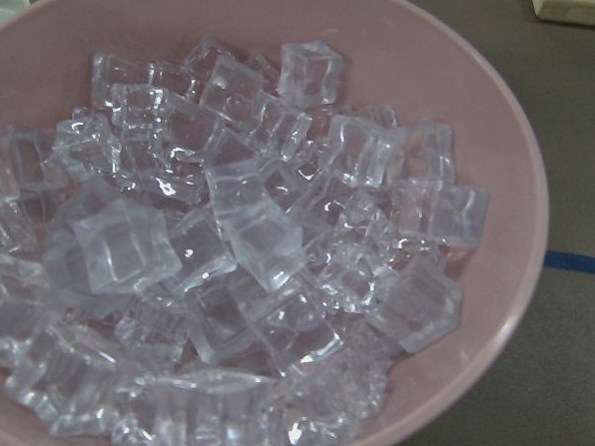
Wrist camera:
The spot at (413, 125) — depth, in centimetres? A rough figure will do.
20 centimetres.
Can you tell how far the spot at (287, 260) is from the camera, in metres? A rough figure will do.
0.16 metres.
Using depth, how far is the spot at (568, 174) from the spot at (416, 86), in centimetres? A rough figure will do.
13 centimetres.
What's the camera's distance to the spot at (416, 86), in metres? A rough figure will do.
0.20 metres.
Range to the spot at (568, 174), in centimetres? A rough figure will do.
27 centimetres.
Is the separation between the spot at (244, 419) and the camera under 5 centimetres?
No.
